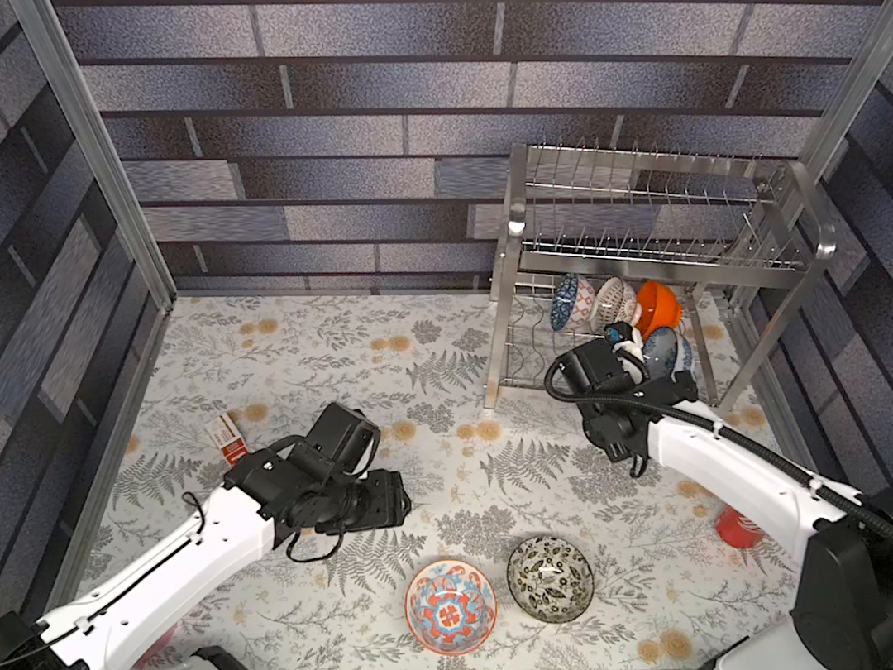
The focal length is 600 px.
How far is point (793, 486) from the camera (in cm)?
49.6
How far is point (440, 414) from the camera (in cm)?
105.5
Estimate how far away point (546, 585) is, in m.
0.857
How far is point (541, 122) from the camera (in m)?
0.999
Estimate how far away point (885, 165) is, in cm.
88.3
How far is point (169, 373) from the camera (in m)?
1.110
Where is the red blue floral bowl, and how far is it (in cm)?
(450, 606), 83.9 cm
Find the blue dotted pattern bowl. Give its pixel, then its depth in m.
(567, 289), 1.159 m
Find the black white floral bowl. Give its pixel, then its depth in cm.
(549, 578), 86.3 cm
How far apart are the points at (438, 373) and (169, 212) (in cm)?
58.2
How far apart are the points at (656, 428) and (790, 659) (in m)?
0.236
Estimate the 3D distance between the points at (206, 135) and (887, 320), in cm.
109.6
